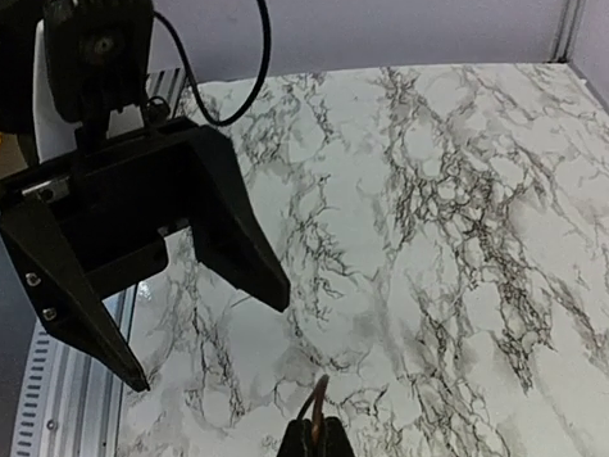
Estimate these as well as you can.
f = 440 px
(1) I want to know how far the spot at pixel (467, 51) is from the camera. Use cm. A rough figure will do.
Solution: around 75 cm
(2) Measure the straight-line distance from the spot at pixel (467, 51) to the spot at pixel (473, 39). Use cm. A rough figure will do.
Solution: around 3 cm
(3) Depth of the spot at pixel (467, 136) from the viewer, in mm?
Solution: around 577 mm
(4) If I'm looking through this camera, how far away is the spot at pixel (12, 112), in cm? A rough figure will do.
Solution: around 19 cm
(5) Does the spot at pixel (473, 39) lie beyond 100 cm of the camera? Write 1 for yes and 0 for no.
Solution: 0
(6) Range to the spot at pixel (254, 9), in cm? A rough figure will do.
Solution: around 68 cm
